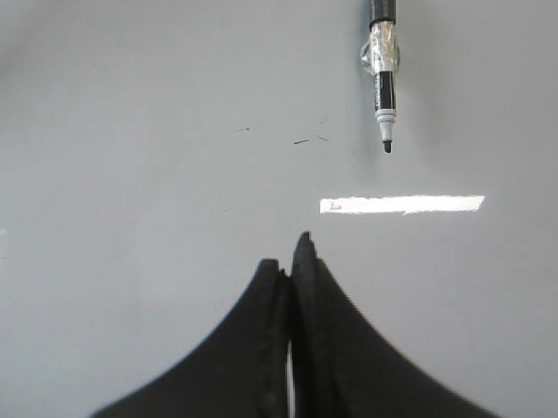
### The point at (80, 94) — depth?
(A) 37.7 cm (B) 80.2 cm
A

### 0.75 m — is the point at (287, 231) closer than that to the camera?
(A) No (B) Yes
B

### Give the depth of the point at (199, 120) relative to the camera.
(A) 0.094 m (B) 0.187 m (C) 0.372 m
C

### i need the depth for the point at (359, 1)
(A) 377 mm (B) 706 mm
A

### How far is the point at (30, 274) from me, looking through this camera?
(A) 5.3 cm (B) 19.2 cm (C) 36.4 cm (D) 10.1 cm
C

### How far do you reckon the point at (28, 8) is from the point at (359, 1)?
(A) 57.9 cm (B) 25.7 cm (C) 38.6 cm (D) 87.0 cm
B

